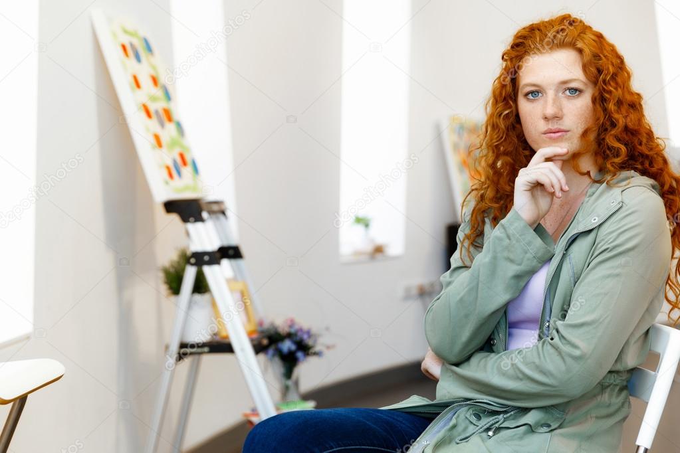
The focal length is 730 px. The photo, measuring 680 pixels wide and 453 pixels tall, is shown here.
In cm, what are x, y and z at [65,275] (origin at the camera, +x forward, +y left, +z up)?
(229, 86, -15)

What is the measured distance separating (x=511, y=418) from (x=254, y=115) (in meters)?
2.66

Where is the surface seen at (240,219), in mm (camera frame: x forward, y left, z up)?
(3633, 494, 35)

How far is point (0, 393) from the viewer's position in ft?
4.03

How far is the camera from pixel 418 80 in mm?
5008

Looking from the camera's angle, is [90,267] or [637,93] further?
[90,267]

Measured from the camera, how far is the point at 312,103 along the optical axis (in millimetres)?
4203

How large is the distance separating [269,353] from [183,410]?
0.40m

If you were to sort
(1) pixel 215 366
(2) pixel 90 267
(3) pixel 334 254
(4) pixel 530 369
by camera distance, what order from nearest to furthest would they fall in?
(4) pixel 530 369, (2) pixel 90 267, (1) pixel 215 366, (3) pixel 334 254

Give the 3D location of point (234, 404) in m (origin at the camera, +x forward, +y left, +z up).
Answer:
(3.61, 0.52, -0.87)

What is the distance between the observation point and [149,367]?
2904mm

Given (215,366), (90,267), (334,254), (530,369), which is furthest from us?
(334,254)

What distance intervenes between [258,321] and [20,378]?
1601mm

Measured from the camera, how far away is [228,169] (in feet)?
11.7

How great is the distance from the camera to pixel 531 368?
1322 millimetres

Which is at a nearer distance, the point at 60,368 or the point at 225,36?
the point at 60,368

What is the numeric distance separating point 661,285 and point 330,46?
3313 millimetres

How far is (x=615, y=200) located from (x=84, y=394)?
180 centimetres

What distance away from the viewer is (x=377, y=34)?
16.0 feet

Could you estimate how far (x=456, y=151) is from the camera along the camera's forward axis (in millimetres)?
5203

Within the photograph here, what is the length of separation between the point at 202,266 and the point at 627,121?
4.91ft

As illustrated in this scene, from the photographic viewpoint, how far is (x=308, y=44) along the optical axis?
4176mm

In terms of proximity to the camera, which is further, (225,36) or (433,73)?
(433,73)
